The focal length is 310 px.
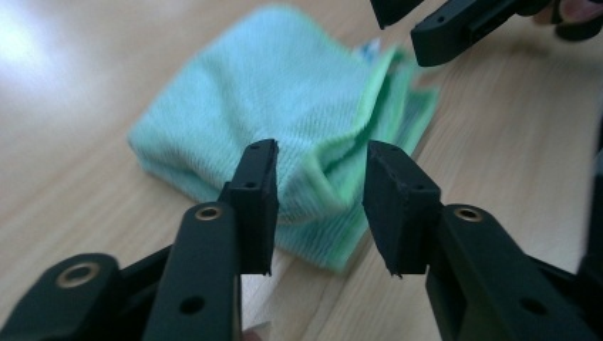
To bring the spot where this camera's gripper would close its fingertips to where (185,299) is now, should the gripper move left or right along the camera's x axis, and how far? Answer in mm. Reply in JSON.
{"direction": "left", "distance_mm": 29}

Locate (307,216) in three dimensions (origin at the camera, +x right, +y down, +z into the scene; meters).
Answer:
(0.002, 0.017, 0.114)

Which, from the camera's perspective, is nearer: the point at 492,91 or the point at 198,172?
the point at 198,172

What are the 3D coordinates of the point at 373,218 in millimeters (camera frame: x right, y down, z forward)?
(22, 14, 94)

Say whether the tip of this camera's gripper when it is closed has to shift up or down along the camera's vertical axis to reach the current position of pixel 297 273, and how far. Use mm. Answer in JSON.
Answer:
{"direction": "down", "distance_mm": 42}

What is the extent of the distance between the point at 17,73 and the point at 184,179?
0.151 m

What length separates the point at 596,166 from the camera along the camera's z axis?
6.55 inches

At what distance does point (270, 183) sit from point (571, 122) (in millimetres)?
198

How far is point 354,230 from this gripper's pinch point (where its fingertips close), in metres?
0.034

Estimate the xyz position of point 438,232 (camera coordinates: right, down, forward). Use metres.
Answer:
(0.032, 0.014, 0.072)

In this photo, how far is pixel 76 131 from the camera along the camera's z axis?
173 mm

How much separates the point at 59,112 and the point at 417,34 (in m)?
0.200

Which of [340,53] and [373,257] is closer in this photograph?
[373,257]

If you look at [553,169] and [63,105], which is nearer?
[553,169]

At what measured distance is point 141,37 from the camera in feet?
0.732

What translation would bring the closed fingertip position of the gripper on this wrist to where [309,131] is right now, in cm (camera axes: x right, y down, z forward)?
(-0.6, -2.1, 3.9)

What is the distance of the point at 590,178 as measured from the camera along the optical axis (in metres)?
0.161

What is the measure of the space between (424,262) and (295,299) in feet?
0.218

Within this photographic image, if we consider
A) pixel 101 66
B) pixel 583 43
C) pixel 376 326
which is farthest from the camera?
pixel 583 43

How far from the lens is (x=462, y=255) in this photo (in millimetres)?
60

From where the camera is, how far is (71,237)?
139mm

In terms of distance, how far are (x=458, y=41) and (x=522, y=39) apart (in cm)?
15.2

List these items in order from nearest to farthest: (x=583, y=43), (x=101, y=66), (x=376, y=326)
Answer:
(x=376, y=326)
(x=101, y=66)
(x=583, y=43)

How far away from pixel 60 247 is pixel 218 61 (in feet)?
0.394

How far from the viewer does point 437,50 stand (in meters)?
0.127

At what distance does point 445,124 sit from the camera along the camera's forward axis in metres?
0.181

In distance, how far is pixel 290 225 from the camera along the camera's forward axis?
13.0 cm
